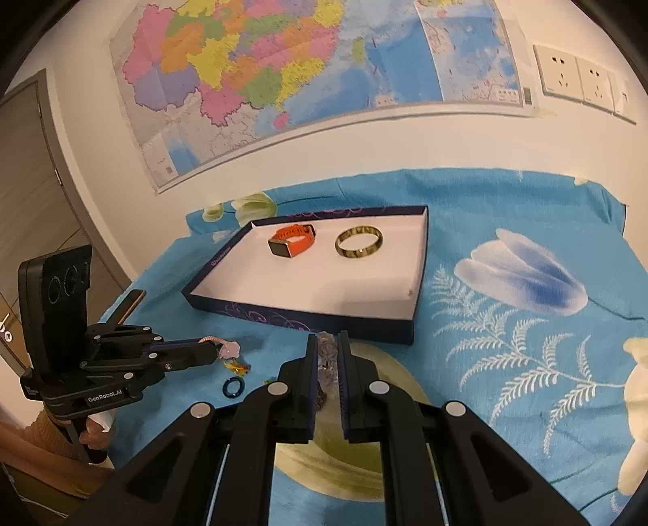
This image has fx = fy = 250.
From where this photo was taken, how far away is the blue floral cloth seen at (506, 323) in m? ~0.167 m
Estimate depth: the small pink trinket seen at (228, 348). I need it in m. ~0.180 m
What depth would a depth sensor at the camera report for the surface at (361, 304) in m? ~0.238 m
In this picture, how far from the camera is the map seen at (283, 72) in m? ~0.309 m
Quick one: depth of the surface at (525, 387) in m? ~0.121 m
Check which of the surface at (425, 228) and the surface at (176, 113) is farther from the camera. the surface at (176, 113)
If I'm looking through this camera, how far away is the surface at (115, 246) in m? ~1.004 m
The surface at (506, 415) nearer to the lens than the surface at (381, 356)? (Y/N) Y
